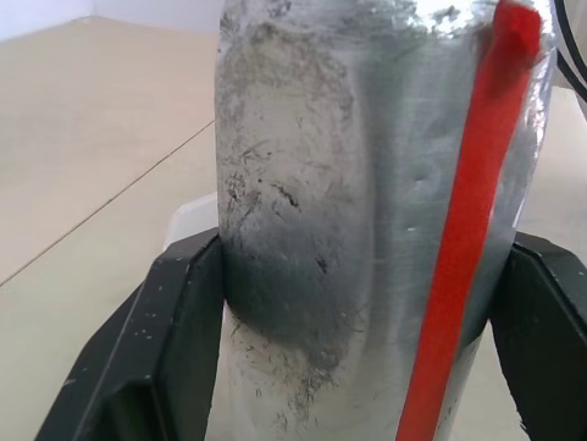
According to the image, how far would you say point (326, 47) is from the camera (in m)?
0.061

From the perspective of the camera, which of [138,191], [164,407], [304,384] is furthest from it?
[138,191]

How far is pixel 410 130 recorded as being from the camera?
0.061 m

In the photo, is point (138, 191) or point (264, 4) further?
point (138, 191)

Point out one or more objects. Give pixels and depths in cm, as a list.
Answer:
- jar (377, 204): 6.5 cm

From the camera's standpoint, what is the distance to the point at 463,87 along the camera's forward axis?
2.35 inches

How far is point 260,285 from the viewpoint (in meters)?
0.083

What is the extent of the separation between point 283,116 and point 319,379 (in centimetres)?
4.5

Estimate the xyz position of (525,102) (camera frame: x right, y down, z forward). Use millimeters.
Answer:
(31, -16, 63)

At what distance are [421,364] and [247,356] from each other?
3.4 cm

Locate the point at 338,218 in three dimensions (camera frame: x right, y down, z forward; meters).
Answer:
(0.006, 0.000, 0.068)

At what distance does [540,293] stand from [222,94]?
0.193 feet

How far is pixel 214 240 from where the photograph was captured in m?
0.091

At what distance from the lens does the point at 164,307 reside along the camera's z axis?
7.1 centimetres

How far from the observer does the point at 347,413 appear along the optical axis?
0.085 metres

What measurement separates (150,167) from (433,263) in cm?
31.5

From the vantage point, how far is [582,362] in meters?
0.063

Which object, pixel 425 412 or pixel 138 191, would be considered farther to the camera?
pixel 138 191
